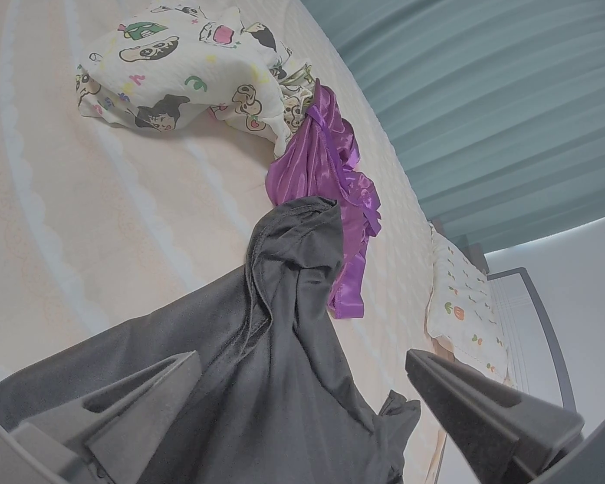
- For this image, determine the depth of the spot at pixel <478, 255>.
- 120.4 cm.
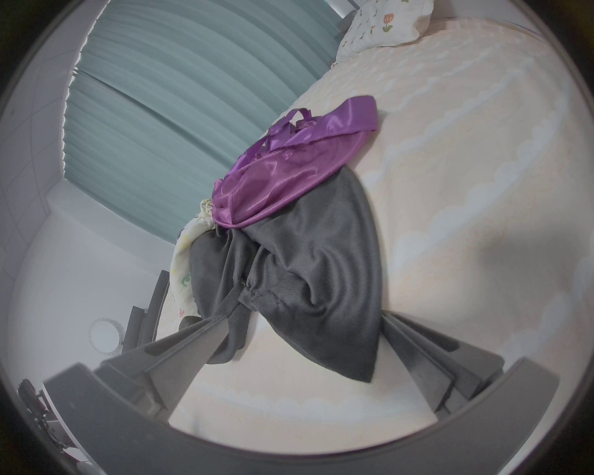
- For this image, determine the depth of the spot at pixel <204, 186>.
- 153.8 cm.
